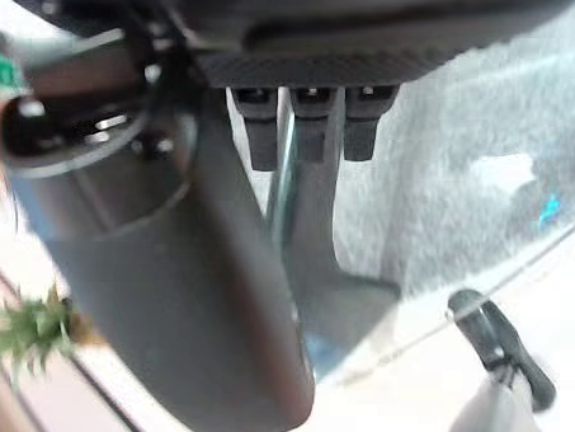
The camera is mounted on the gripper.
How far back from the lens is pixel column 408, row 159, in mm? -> 664 millimeters
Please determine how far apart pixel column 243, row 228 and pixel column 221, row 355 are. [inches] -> 0.9 inches
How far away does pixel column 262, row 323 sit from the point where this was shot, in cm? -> 7.2 centimeters
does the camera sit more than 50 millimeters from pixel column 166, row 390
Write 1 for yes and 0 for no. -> 1
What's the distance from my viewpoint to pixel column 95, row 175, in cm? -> 4.4 centimeters
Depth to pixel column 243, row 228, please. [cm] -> 6.3 centimeters
